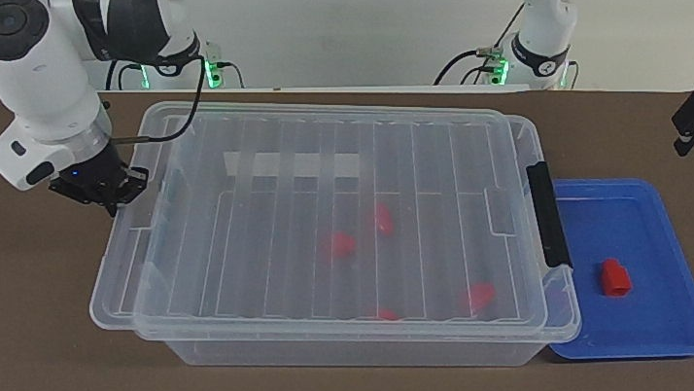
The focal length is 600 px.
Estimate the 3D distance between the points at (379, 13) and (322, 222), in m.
1.18
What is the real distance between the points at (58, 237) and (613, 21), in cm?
171.3
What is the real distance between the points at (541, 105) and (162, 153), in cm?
76.1
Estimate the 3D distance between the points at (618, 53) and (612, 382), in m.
1.44
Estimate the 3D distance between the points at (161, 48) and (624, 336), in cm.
79.2
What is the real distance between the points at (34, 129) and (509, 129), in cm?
67.0
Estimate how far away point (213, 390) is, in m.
0.88
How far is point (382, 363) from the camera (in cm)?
90.7
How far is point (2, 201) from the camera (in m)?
1.07
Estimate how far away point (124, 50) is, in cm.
64.9
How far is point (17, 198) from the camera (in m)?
1.07
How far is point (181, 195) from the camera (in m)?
0.87
